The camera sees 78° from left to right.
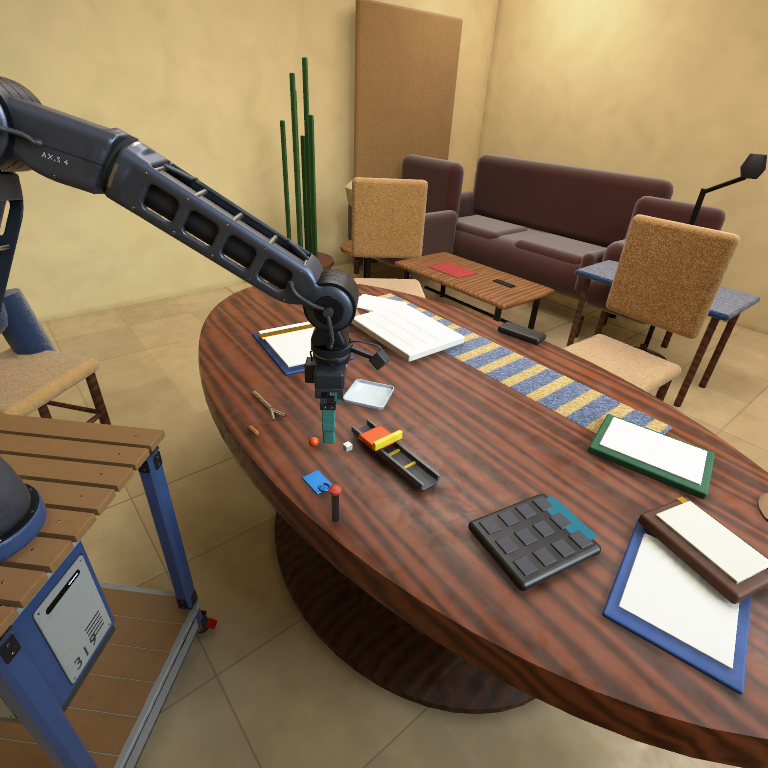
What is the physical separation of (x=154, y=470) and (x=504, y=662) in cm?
92.9

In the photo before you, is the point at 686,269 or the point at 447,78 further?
the point at 447,78

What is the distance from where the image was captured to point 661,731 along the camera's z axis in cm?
74.7

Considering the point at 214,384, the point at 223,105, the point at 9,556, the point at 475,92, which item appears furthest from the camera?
the point at 475,92

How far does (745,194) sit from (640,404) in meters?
3.609

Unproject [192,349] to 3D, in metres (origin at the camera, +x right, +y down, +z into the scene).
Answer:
(-1.363, -0.246, 3.346)

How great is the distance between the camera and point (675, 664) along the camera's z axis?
792mm

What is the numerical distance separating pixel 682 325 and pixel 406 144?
3597 mm

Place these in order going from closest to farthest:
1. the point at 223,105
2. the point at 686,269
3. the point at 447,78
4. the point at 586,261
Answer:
the point at 686,269 < the point at 586,261 < the point at 223,105 < the point at 447,78

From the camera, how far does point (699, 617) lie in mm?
852

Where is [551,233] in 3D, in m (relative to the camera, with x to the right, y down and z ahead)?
(1.590, -1.428, 4.463)

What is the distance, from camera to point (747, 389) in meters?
3.221

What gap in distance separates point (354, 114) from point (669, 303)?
342.4 centimetres

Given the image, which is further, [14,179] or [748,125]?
[748,125]

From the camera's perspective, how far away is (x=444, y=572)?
926 millimetres

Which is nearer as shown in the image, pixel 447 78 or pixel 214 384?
pixel 214 384

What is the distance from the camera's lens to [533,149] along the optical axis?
518.0 centimetres

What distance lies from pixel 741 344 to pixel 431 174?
304.9cm

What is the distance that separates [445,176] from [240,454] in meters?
3.851

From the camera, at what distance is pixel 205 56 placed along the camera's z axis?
139.74 inches

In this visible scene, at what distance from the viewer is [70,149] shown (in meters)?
0.599

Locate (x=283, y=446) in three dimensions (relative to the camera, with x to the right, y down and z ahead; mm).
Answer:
(-263, 164, 1232)

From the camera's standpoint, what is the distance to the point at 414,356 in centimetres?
165.2
